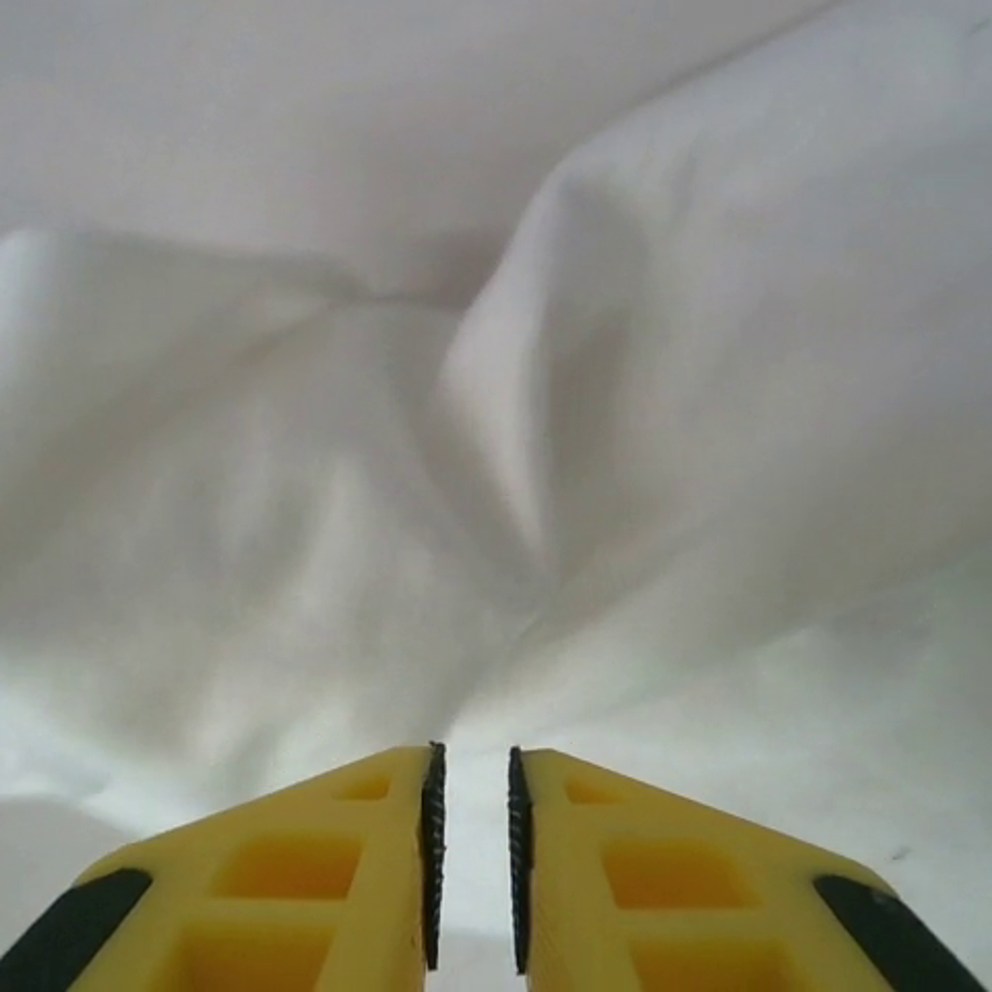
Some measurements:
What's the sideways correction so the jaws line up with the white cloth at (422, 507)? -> Left by 0.012 meters
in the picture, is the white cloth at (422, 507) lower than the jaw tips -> No
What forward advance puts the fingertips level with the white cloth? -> 0.092 meters
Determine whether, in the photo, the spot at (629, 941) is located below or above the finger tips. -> Below
